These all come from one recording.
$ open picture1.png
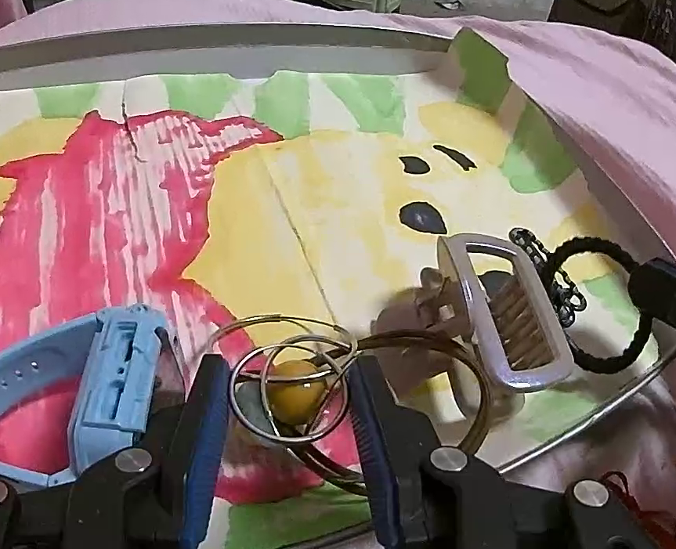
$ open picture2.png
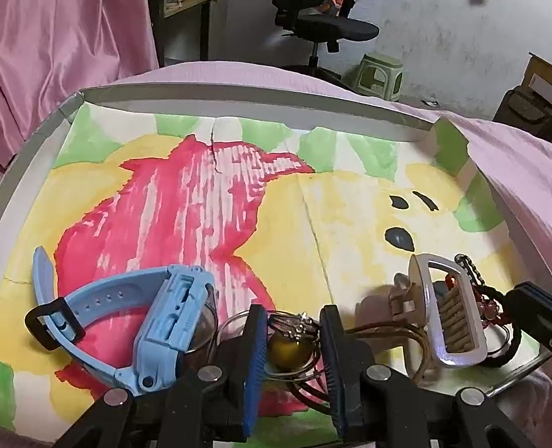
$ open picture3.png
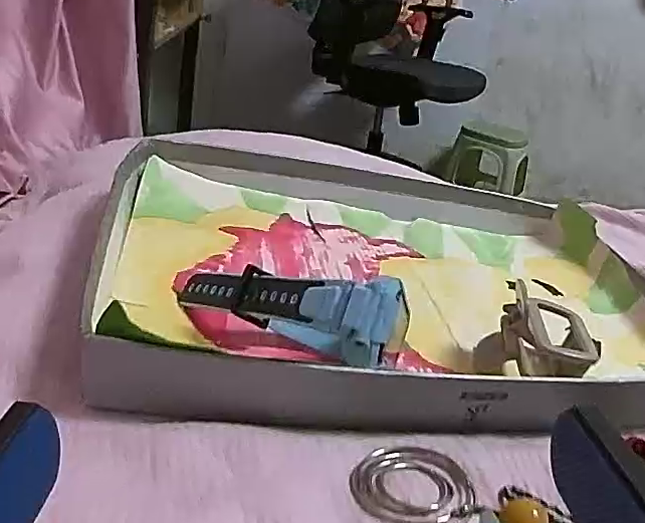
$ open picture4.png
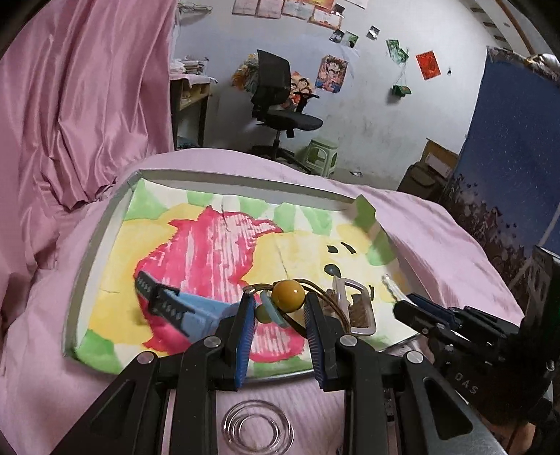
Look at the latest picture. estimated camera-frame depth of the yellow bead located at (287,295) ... 11 cm
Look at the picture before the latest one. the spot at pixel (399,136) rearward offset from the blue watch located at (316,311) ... 193 cm
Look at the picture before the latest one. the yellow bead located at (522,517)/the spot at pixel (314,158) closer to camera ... The yellow bead located at (522,517)
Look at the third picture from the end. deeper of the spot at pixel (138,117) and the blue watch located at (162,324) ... The spot at pixel (138,117)
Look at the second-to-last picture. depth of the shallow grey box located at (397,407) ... 24 cm
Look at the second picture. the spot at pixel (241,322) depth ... 14 cm
